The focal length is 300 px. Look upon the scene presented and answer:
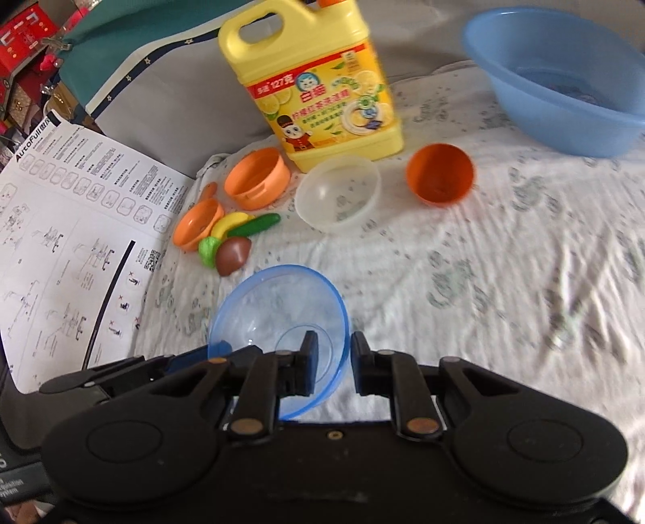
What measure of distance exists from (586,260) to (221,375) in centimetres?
27.7

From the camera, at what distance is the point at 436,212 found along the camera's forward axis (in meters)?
0.276

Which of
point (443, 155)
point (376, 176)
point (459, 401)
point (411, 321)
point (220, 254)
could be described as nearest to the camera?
point (459, 401)

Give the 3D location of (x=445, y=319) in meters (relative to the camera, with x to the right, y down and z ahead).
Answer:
(0.089, 0.043, 0.225)

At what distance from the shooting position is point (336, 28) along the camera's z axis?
0.702ft

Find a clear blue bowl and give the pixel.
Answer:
(278, 319)

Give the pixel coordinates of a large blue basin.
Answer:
(564, 77)

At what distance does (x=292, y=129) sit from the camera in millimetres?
322

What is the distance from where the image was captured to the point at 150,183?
0.544m

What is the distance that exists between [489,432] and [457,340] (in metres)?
0.176

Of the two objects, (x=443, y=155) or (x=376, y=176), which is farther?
(x=376, y=176)

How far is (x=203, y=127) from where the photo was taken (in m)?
0.501

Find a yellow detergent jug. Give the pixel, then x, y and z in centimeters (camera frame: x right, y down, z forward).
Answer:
(319, 89), at (-1.5, -18.2, 27.1)

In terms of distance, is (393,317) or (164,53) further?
(164,53)

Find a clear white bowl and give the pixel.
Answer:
(339, 194)

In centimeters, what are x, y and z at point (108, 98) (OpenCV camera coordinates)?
(-49.6, -36.8, 44.0)

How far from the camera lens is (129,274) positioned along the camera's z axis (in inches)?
17.49

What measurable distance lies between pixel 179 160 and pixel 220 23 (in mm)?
326

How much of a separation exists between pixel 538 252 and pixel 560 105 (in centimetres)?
13.4

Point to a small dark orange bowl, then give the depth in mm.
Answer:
(440, 174), 275 mm

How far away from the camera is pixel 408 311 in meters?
0.240

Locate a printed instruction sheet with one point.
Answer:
[69,226]

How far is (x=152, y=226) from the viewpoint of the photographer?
1.667ft
